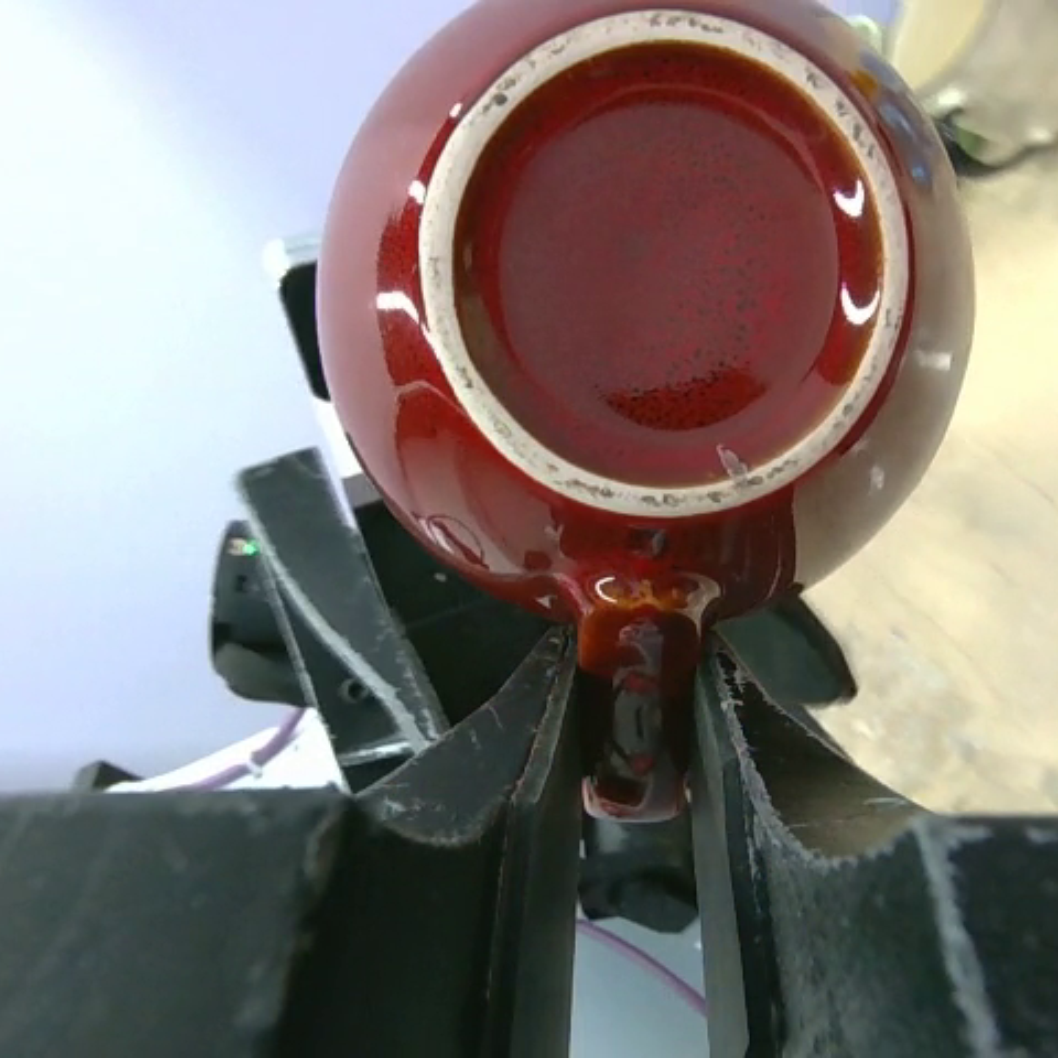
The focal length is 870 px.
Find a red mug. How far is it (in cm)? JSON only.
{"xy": [646, 265], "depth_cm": 10.1}
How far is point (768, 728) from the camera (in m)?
0.096
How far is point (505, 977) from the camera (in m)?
0.062
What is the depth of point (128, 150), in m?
0.552
